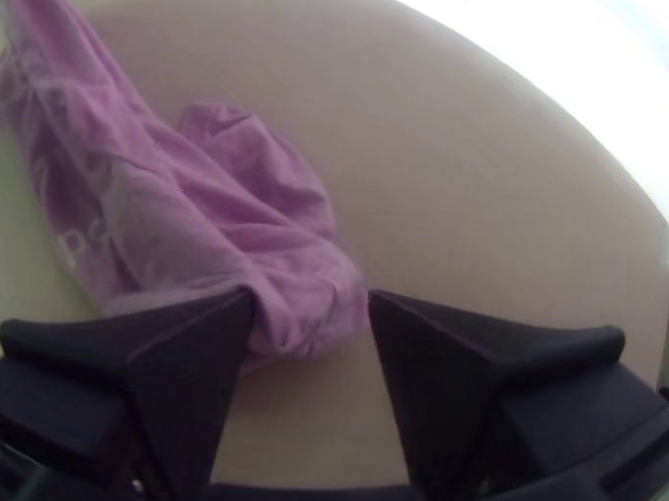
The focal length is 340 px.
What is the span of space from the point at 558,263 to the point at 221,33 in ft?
1.307

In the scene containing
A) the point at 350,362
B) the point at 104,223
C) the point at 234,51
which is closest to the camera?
the point at 104,223

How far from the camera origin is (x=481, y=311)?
222mm

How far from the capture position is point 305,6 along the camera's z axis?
31.6 cm

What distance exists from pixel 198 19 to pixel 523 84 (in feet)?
1.307

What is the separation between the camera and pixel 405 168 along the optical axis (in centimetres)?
25.3

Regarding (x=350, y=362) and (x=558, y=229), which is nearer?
(x=350, y=362)

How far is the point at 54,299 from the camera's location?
0.172 metres

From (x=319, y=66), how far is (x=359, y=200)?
14.6 centimetres

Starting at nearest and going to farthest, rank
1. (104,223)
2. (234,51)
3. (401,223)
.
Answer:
(104,223), (401,223), (234,51)

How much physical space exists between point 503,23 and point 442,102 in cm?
37.9

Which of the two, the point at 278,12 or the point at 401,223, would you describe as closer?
the point at 401,223

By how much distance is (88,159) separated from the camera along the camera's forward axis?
144 mm

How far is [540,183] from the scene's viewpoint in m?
0.276

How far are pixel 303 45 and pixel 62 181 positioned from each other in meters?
0.255

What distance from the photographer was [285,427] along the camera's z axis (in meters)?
0.178

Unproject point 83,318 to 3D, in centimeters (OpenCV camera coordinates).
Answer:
(-15.6, 4.9, 16.4)

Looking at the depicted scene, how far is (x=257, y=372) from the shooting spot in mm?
187

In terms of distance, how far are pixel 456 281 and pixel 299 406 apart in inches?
5.32

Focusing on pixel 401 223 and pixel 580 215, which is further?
pixel 580 215

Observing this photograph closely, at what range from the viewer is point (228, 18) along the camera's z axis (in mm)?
290

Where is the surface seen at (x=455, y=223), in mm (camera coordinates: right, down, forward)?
(93, -19, 243)

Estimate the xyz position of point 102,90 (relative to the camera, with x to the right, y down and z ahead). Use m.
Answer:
(-0.141, -0.093, 0.149)
